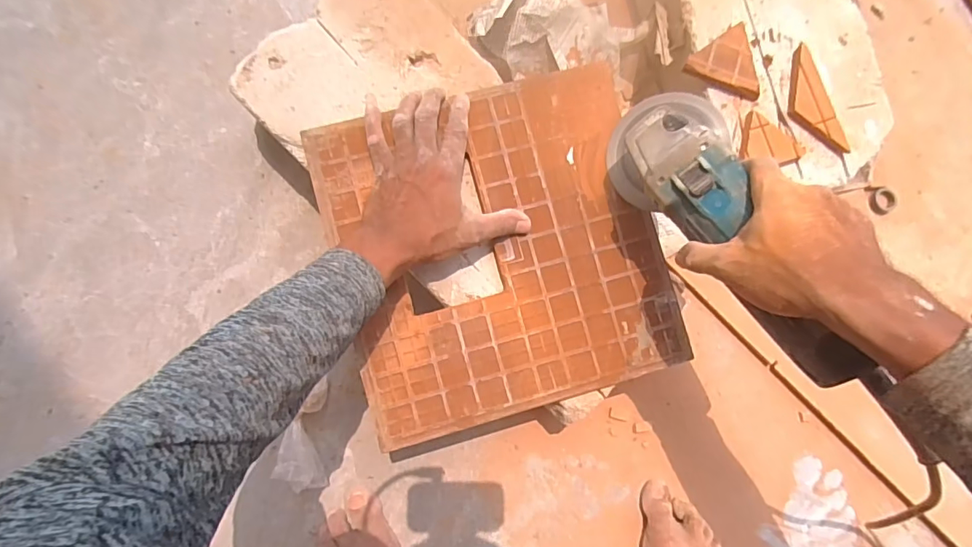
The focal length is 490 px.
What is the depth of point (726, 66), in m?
0.49
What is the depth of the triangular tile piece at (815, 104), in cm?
49.9
